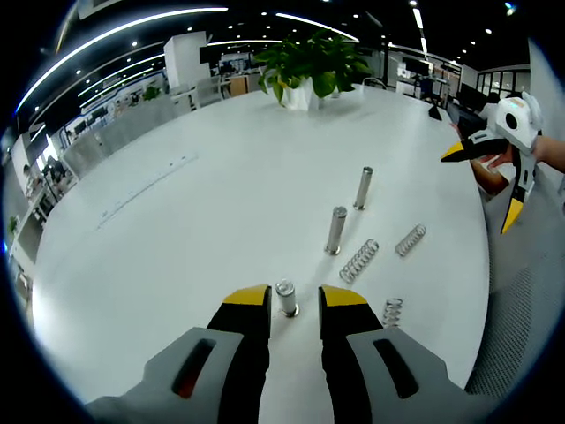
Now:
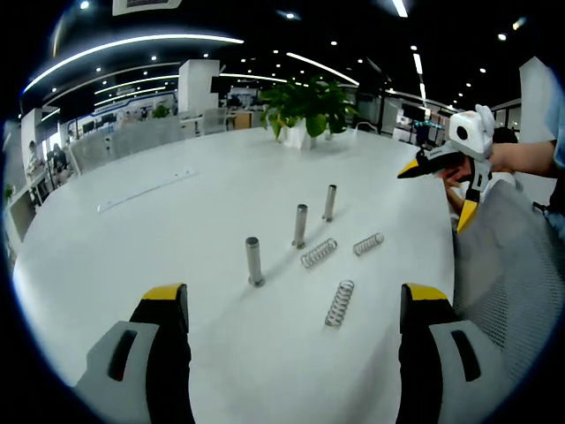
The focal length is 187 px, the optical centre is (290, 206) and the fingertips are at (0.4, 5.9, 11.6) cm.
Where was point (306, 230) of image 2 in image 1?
[342, 233]
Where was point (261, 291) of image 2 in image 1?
[297, 323]
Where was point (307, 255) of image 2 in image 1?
[347, 269]
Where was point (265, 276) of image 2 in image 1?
[298, 302]
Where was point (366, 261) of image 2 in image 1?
[410, 261]
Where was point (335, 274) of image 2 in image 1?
[379, 284]
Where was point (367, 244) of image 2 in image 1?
[410, 240]
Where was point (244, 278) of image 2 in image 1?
[274, 308]
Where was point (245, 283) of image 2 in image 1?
[276, 314]
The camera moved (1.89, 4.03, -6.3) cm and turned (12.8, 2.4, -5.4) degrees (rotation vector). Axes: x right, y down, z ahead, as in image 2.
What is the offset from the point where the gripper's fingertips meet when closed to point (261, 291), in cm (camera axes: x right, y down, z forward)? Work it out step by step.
Same point in image 1: (297, 323)
Lens distortion: too large to triangulate
Depth ≈ 17.5 cm
Right of the camera ≈ -2.9 cm
Down from the camera ≈ 8.8 cm
Offset = (right, down, depth) − fingertips = (-2.9, 8.8, 17.5) − (0.4, 5.9, 11.6) = (-3.3, 2.9, 5.9) cm
Would the fingertips close on that exact spot? no
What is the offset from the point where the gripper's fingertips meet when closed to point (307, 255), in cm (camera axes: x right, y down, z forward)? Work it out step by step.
Same point in image 1: (347, 269)
Lens distortion: small
With the camera's turn undone = (347, 269) rotated by (-12.8, -2.4, 5.4) degrees = (336, 325)
Parallax in y = 325 − 255 = 70 px
Pixels from centre = 325 − 206 = 119 px
Depth = (focal length × move down − pixels from centre × move ahead) / parallax = (187 × 4.03 − 119 × (-6.3)) / 70 = (753.61 − (-749.7)) / 70 = 1503.31 / 70 = 21.5 cm
Right of the camera ≈ 2.1 cm
Down from the camera ≈ 5.8 cm
Offset = (right, down, depth) − fingertips = (2.1, 5.8, 21.5) − (0.4, 5.9, 11.6) = (1.7, -0.1, 9.9) cm
Would the fingertips close on that exact spot? no
